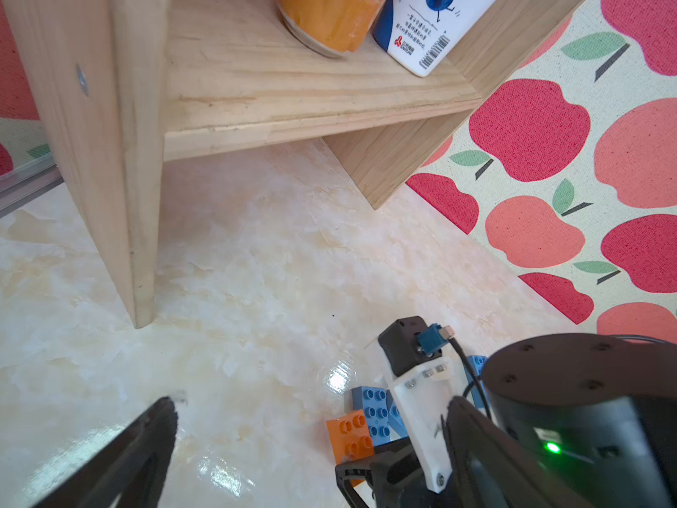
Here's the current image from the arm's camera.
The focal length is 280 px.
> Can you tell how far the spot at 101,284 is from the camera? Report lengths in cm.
24.3 cm
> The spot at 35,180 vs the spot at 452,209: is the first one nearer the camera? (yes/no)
yes
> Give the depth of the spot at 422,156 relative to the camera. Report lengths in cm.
42.6 cm
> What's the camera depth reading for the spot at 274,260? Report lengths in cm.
35.4 cm
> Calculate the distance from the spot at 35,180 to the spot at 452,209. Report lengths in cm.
68.0 cm
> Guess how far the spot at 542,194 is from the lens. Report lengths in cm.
57.8 cm
